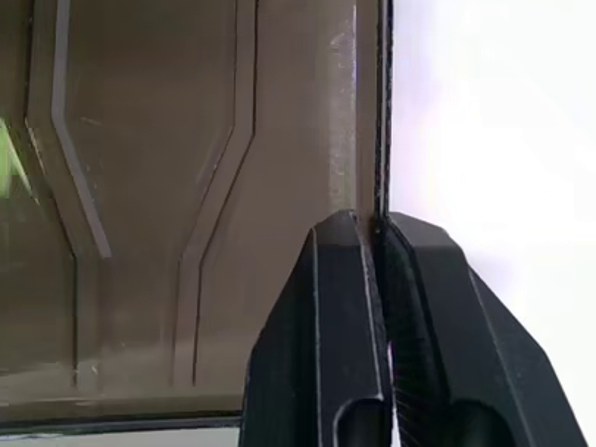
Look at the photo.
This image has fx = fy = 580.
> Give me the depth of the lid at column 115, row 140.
9.9 cm
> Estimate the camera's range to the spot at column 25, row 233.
9.6 cm
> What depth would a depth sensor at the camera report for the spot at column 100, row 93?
9.9 cm
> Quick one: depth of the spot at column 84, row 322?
9.9 cm
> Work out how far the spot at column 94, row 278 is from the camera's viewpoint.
10.0 cm
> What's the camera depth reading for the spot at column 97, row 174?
9.9 cm
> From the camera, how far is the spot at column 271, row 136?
10.8 cm
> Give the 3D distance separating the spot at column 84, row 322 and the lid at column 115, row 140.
3.2 cm
